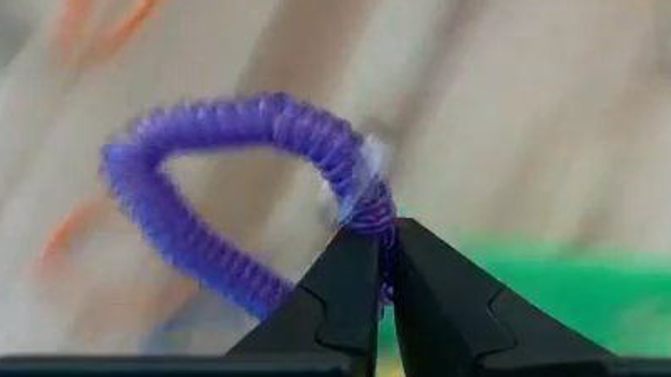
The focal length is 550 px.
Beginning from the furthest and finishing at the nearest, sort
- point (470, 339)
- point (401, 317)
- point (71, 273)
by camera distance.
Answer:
point (71, 273), point (401, 317), point (470, 339)

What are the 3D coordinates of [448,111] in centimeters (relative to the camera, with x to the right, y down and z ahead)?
(5.6, -3.8, 26.8)

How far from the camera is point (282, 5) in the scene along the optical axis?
266mm

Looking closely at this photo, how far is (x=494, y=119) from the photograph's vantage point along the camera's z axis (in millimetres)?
269

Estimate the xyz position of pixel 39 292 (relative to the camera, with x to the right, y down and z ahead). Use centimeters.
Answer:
(-13.7, 4.8, 25.1)

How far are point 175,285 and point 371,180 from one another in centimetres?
18.1

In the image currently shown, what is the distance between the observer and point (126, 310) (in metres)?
0.253

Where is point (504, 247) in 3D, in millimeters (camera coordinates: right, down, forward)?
(81, 28, 266)

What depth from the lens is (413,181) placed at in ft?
0.869

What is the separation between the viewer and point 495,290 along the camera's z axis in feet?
0.246

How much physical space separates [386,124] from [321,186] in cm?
4.4

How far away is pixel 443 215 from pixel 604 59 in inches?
4.60

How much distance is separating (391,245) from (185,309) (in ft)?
0.607

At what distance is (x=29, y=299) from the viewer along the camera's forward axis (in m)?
0.250

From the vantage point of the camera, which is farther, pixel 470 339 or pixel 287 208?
pixel 287 208

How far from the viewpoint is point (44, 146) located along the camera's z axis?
254mm

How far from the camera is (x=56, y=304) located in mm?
251

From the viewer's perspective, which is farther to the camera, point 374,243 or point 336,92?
point 336,92

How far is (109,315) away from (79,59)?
0.404 feet

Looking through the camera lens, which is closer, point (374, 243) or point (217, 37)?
point (374, 243)

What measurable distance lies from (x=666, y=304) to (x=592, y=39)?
5.36 inches

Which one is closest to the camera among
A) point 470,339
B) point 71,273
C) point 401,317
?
point 470,339

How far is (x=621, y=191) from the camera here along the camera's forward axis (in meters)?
0.271
